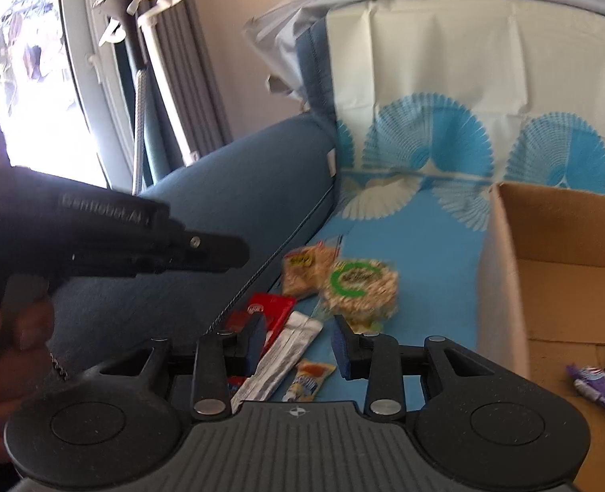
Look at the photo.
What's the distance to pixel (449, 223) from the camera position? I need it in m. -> 0.454 m
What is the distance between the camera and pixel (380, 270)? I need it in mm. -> 321 mm
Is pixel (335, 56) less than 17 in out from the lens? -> no
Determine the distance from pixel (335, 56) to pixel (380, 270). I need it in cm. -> 48.3 cm
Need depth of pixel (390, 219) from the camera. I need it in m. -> 0.501 m
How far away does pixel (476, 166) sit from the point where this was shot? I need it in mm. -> 487 mm
